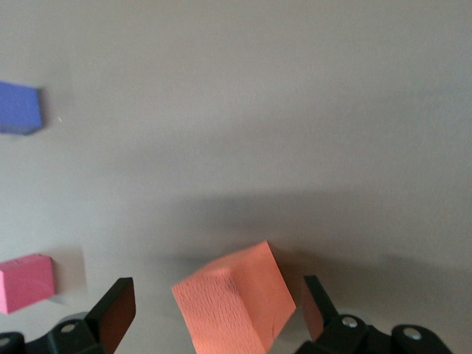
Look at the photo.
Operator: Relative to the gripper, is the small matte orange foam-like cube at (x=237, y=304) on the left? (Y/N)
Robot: N
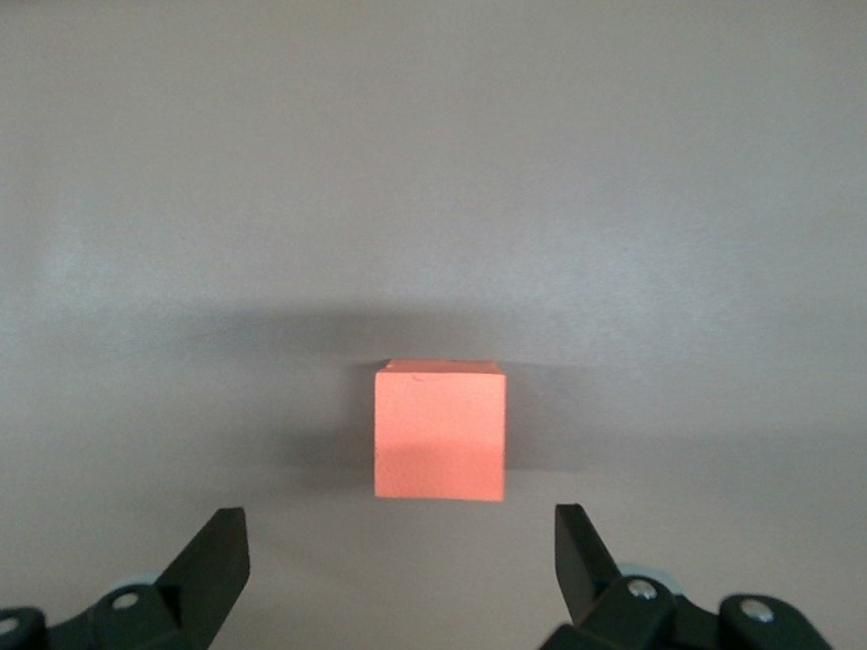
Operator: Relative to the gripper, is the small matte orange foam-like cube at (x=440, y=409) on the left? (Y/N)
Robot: N
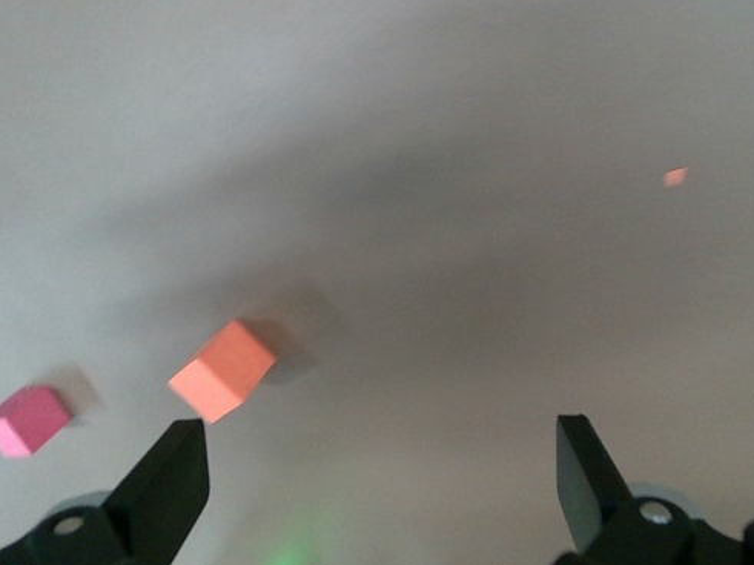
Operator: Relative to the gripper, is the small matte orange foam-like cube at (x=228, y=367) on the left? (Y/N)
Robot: Y
